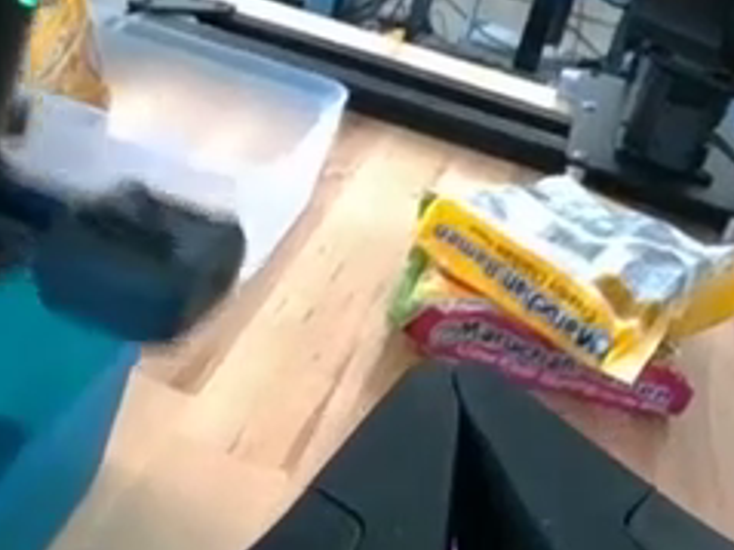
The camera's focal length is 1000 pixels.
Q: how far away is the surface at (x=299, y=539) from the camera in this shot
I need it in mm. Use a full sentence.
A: In camera coordinates, the surface at (x=299, y=539) has a depth of 67 millimetres.
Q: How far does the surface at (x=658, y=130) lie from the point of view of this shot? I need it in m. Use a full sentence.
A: The estimated depth of the surface at (x=658, y=130) from the camera is 0.638 metres.
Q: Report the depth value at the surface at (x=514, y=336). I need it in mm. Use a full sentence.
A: The estimated depth of the surface at (x=514, y=336) from the camera is 424 millimetres.
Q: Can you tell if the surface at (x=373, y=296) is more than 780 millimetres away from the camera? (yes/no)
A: No.
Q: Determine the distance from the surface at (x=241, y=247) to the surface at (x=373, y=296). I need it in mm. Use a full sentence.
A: Measured in 3D, the distance from the surface at (x=241, y=247) to the surface at (x=373, y=296) is 230 millimetres.
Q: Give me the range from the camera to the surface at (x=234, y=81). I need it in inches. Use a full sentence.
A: The range from the camera to the surface at (x=234, y=81) is 21.6 inches.
